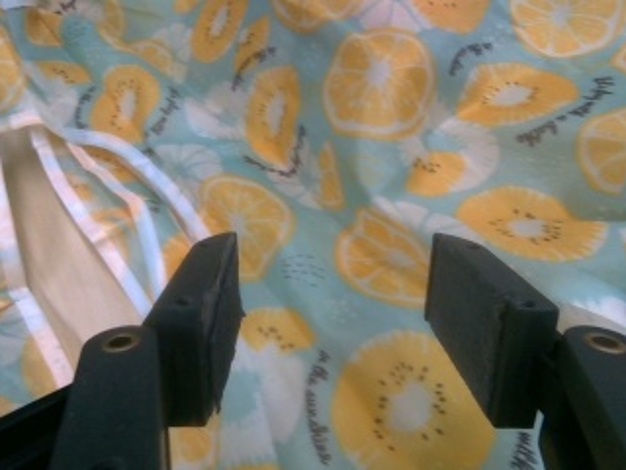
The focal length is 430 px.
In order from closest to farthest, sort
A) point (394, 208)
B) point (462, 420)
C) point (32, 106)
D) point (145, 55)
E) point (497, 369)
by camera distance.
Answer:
point (497, 369) < point (462, 420) < point (394, 208) < point (32, 106) < point (145, 55)

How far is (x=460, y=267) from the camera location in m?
0.090

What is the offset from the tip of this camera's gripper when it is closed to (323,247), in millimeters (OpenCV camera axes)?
(1, -1, 78)

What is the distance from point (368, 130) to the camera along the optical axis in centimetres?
19.4

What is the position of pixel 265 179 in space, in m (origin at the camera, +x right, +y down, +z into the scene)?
(-0.024, -0.028, 0.212)

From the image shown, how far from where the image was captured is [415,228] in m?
0.184

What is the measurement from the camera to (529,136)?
7.14 inches

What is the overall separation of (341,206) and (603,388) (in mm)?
147

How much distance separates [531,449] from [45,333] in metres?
0.193

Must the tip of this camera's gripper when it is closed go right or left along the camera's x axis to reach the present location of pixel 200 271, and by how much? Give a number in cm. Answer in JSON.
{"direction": "left", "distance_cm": 2.7}

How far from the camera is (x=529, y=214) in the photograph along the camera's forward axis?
0.566ft

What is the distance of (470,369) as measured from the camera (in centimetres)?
8.4

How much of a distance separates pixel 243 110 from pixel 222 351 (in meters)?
0.177

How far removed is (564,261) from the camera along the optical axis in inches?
6.33

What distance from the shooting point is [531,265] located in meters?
0.163

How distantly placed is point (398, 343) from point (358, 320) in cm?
1.8

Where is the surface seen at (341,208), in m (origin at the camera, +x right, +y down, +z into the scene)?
(0.013, -0.012, 0.199)

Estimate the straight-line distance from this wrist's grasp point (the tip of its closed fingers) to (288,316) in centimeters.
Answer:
7.0

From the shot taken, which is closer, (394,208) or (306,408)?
(306,408)

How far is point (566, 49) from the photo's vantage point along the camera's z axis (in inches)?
8.07

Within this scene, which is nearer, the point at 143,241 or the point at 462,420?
the point at 462,420

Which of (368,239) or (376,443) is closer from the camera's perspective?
(376,443)

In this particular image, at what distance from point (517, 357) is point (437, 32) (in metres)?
0.172

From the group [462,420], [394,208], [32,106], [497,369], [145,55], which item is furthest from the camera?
[145,55]

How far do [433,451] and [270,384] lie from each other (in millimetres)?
62

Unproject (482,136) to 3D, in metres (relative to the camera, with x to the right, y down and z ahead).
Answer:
(0.074, -0.044, 0.190)

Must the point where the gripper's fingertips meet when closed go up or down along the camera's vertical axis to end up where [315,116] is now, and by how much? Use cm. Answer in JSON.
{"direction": "up", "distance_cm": 6.4}
